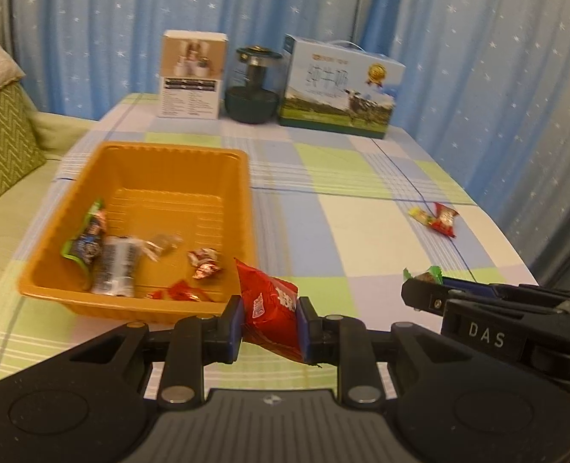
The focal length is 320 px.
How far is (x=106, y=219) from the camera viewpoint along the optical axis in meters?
0.368

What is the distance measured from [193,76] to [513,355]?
26.68 inches

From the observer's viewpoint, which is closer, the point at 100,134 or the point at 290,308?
the point at 290,308

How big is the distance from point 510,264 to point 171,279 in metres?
0.550

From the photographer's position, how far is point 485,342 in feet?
0.390

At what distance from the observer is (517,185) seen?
1004 mm

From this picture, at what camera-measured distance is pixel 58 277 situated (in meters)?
0.249

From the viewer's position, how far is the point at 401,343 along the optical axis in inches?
3.33

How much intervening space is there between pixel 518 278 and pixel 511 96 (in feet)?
2.394

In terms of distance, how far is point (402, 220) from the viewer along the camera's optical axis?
49.9cm

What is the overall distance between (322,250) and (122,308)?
0.858ft

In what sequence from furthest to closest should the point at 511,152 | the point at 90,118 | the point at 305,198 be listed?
the point at 90,118 → the point at 511,152 → the point at 305,198

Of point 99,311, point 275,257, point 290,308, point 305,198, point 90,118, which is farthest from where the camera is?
point 90,118

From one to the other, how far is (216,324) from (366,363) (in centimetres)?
5.2

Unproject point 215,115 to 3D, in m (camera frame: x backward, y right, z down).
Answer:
(-0.657, -0.150, -0.256)

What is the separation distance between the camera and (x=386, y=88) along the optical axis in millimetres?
676

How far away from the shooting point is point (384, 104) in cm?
70.2

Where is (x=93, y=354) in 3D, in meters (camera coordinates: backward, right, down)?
(-0.073, -0.053, 0.035)

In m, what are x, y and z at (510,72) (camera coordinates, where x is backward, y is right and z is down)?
(-0.730, 0.723, -0.497)

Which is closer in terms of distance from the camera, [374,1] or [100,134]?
[100,134]

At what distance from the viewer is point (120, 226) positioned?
366 millimetres

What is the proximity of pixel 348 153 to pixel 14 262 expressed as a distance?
623 mm

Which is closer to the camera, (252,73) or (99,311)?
(99,311)
